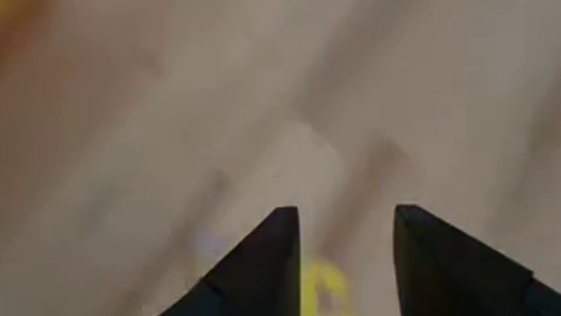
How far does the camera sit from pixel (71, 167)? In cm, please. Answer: Pixel (71, 167) sits about 27.0 cm away.
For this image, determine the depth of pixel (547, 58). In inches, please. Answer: I'd say 15.1 in.
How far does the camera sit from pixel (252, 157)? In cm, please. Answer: 30.0 cm or so.
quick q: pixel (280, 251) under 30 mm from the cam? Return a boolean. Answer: False
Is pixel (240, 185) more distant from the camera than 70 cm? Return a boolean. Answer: False
